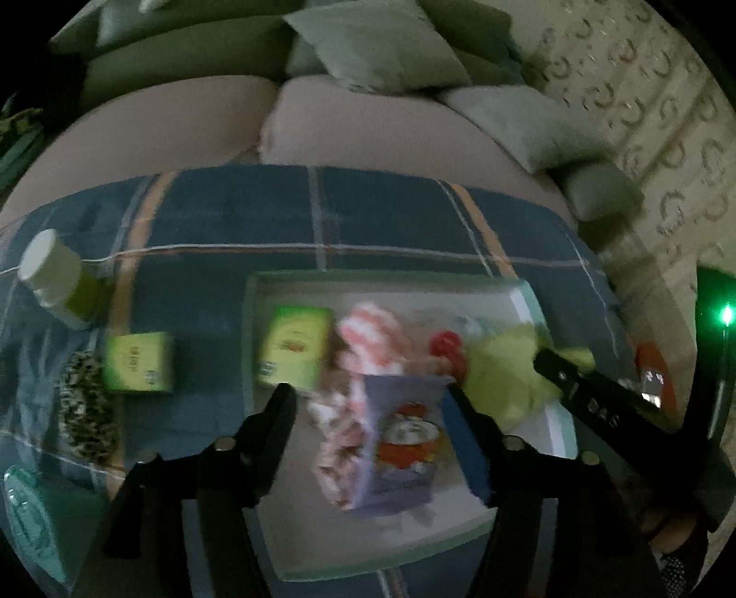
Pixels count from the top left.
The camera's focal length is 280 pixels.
Question: Of pixel <159, 243> and pixel <385, 427>, which has the smaller depth?
Answer: Pixel <385, 427>

Question: Of pixel <401, 514> and pixel <410, 243>, which has the smaller depth?
Answer: Pixel <401, 514>

Question: Of pixel <152, 198> and pixel <354, 177>, which has the smaller depth?
Answer: Pixel <152, 198>

Question: How far from the camera would you say pixel <530, 304> is?
Answer: 0.286 m

